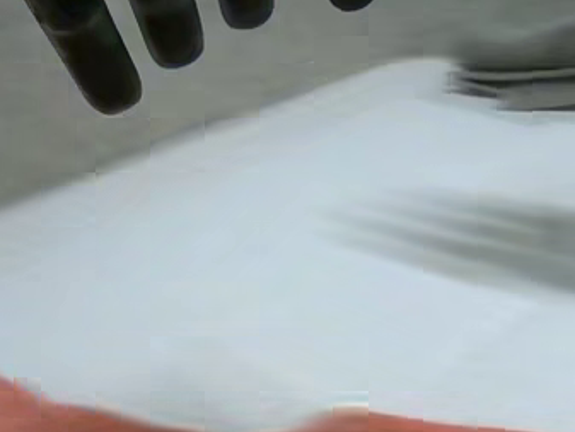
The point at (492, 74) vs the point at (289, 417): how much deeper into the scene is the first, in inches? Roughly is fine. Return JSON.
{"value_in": 15}
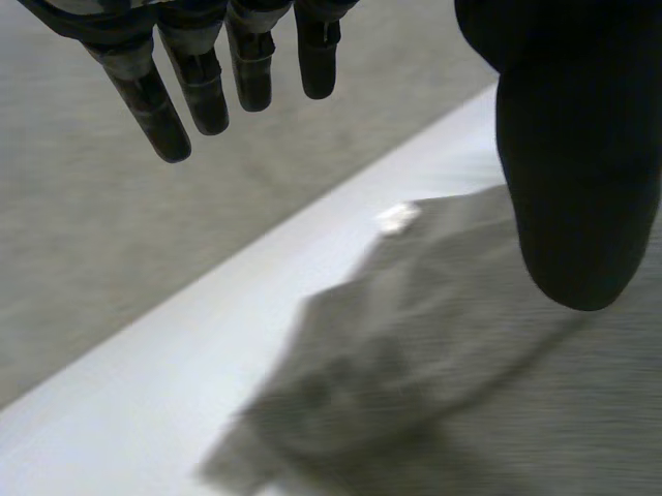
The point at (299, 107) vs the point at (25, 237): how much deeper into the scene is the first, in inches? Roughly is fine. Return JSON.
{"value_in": 6}
